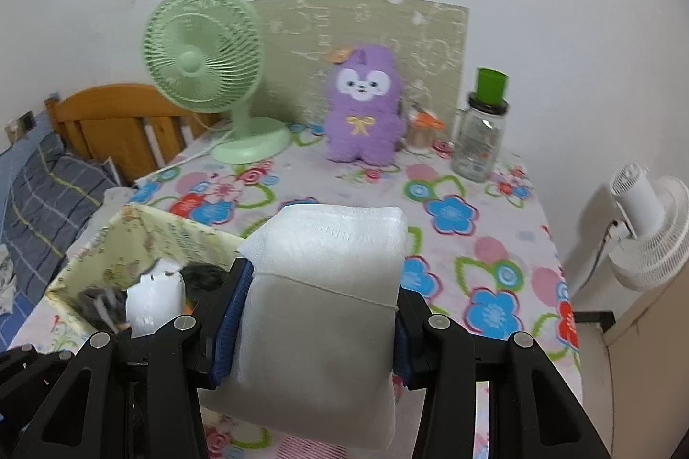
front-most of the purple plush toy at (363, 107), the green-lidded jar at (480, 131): green-lidded jar
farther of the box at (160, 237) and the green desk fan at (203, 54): green desk fan
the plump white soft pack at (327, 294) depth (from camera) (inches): 3.4
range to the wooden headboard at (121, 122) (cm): 79.3
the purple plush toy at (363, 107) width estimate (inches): 4.8
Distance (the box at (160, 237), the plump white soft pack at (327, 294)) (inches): 11.2
